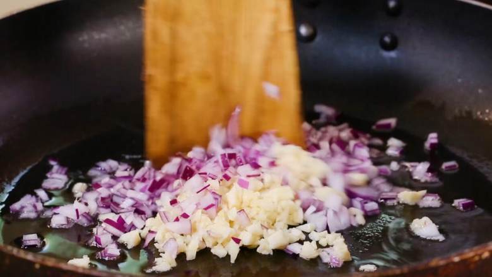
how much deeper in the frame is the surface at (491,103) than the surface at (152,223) 0.064 m behind.
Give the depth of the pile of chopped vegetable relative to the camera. Estimated at 0.388 m.
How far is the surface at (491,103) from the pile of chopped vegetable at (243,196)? Around 0.133 m.
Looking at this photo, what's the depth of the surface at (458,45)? 0.465 m.
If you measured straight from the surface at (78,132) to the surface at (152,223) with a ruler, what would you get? It's about 0.086 m.
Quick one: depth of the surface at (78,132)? Roughly 0.454 m.
